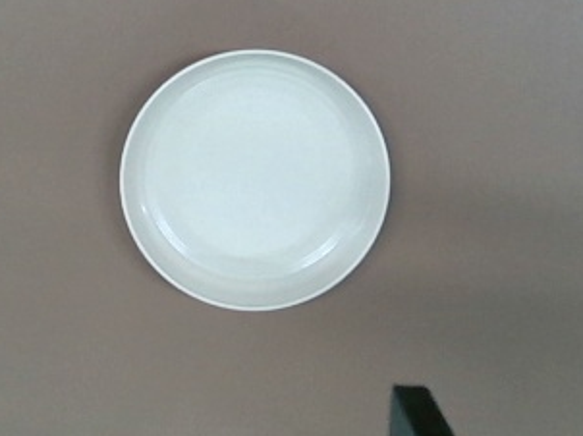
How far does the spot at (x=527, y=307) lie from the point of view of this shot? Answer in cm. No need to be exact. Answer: Roughly 62 cm.
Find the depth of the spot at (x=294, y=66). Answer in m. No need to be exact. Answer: Roughly 0.53 m.
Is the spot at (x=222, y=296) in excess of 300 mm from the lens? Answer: Yes.
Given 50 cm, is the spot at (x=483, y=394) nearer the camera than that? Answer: No.
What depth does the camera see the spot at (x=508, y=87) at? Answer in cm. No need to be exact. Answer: Roughly 57 cm.
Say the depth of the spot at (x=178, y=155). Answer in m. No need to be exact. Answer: Roughly 0.56 m.
